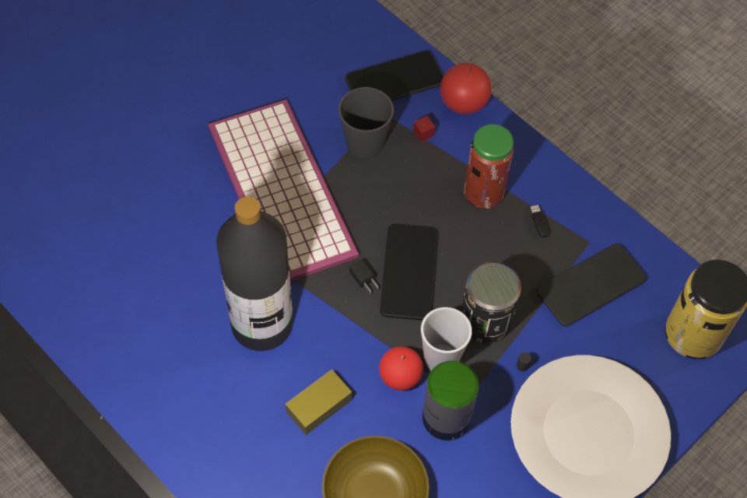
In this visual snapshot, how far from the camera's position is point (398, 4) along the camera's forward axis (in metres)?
2.932

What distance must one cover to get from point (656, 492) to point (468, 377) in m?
0.939

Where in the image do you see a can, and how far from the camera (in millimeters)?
(491, 300), 1622 millimeters

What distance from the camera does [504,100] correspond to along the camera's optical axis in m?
2.795

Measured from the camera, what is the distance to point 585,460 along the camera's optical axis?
162.6 centimetres

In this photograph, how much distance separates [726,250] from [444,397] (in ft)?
4.179

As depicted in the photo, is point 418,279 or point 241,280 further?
point 418,279

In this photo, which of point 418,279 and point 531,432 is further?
point 418,279

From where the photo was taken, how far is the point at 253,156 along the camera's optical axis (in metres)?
1.845

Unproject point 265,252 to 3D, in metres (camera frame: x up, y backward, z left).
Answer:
(-0.004, -1.491, 0.132)

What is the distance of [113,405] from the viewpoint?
5.425ft

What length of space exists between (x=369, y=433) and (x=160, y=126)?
1.969 ft

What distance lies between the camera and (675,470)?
2358 millimetres

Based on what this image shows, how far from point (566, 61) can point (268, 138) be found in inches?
47.34

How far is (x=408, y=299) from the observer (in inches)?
68.33

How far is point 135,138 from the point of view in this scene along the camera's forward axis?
187.5 centimetres

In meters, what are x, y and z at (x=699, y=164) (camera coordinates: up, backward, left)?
(0.189, -2.718, -0.732)

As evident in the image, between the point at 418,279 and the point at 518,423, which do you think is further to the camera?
the point at 418,279

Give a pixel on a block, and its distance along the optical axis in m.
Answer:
(318, 402), 1.631 m
